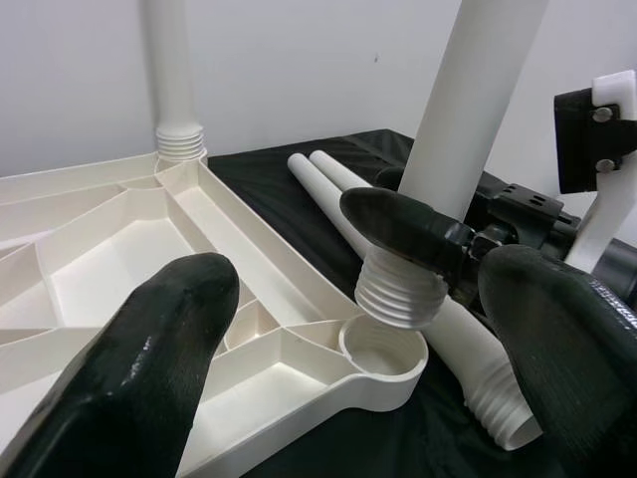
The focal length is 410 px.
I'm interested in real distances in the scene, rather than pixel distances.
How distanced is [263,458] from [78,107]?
0.395 m

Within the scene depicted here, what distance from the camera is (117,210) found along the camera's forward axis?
1.191ft

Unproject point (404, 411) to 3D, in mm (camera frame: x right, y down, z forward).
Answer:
(50, 107, 253)

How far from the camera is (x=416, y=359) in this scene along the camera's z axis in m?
0.256

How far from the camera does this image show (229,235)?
0.390 m

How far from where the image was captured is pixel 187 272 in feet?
0.266

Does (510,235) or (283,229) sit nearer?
(510,235)

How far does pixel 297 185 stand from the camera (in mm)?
523

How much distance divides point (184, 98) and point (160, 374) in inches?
16.41

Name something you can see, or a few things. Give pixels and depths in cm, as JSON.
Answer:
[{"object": "empty corner socket", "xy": [384, 352], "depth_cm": 27.6}]

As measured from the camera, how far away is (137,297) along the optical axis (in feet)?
0.240

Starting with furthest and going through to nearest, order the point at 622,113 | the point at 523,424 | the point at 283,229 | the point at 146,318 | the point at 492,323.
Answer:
1. the point at 283,229
2. the point at 523,424
3. the point at 622,113
4. the point at 492,323
5. the point at 146,318

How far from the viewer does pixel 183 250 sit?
0.346m

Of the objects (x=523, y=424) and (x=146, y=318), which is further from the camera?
(x=523, y=424)

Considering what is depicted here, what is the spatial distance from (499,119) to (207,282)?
140 millimetres

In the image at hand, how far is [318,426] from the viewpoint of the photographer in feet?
0.782

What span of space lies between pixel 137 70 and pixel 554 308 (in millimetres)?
480

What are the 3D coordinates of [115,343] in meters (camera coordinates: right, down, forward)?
(-0.032, 0.016, 0.062)
